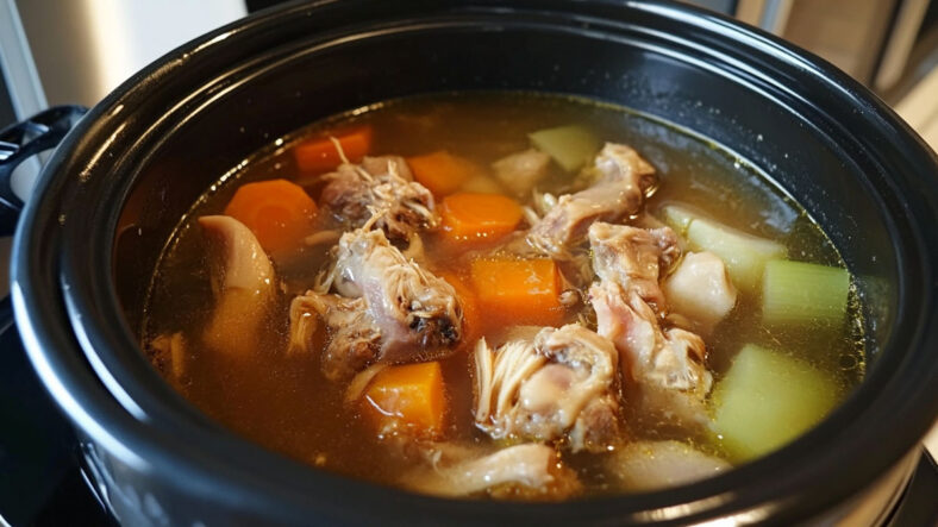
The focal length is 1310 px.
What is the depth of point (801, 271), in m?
0.47
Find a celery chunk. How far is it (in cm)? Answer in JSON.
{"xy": [768, 401], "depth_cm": 41.9}
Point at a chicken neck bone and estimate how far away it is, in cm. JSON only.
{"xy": [550, 388], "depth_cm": 40.5}
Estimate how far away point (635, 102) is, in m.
0.55
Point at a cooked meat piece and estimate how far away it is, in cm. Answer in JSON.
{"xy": [496, 472], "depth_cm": 38.9}
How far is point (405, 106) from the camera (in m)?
0.56
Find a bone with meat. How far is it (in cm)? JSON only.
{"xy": [642, 322], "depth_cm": 42.9}
